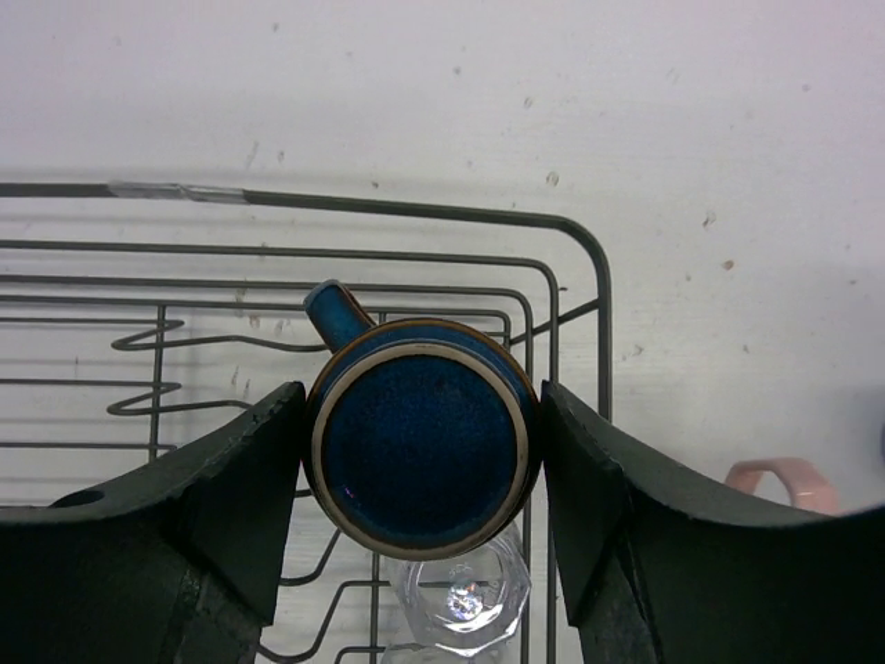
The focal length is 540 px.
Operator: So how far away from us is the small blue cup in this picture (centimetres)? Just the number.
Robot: 12.5
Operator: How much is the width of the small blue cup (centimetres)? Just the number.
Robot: 5.5
